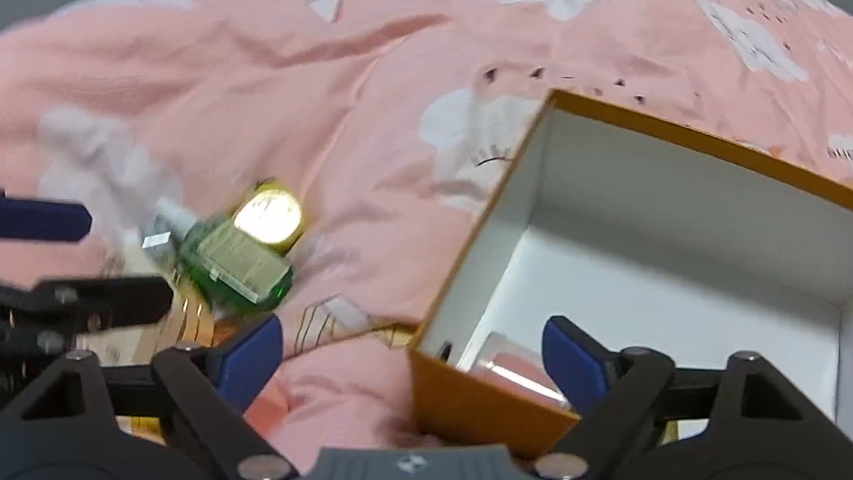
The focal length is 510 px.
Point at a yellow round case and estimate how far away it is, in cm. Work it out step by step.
Pixel: (271, 214)
Edges: (247, 199), (300, 235)
Apparent size = √((300 - 247)² + (235 - 199)²) = 64 px
Actual size ≈ 5.0 cm
Distance from the camera = focal length × actual size / apparent size = 510 × 5.0 / 64 = 39.8 cm
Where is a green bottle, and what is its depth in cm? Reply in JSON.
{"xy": [234, 258], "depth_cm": 33.7}
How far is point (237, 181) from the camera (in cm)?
38.5
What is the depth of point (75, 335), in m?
0.124
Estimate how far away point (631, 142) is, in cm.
32.5
